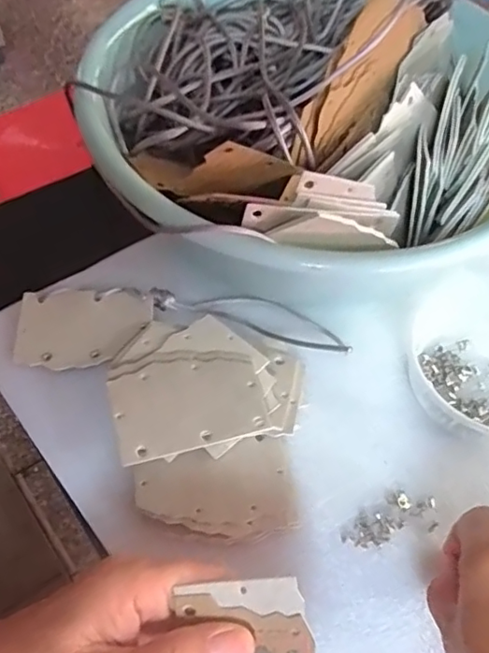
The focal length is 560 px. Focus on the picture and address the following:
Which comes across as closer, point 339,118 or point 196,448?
point 196,448

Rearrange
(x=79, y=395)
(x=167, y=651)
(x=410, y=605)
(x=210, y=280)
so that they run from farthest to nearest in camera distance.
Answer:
(x=210, y=280)
(x=79, y=395)
(x=410, y=605)
(x=167, y=651)

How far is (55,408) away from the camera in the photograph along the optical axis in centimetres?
33.4

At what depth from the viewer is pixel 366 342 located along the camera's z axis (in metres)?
0.374

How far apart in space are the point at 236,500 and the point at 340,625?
8.5cm

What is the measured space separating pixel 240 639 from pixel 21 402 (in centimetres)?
20.0

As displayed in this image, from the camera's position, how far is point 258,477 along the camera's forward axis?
12.13 inches

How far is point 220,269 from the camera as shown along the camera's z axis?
0.395m

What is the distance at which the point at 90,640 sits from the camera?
20.7 cm

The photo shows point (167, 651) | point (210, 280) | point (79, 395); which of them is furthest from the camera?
point (210, 280)

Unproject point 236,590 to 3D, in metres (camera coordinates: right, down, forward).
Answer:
(-0.004, 0.108, 0.219)

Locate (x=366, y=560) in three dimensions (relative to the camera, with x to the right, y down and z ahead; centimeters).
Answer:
(6.7, 12.9, 29.3)

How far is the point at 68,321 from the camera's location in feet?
1.200

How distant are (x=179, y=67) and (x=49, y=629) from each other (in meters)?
0.351

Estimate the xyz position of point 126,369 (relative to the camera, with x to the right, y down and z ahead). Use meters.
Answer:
(-0.069, 0.026, 0.330)

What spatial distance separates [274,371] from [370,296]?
0.091 metres

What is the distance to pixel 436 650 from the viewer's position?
0.270 m

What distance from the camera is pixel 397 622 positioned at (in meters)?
0.277

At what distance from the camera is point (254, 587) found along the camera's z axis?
21.9 centimetres

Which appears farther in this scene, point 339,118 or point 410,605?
point 339,118

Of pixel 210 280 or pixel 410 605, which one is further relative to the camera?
pixel 210 280

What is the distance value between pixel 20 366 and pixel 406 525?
0.822ft

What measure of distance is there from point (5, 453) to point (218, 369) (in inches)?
36.65
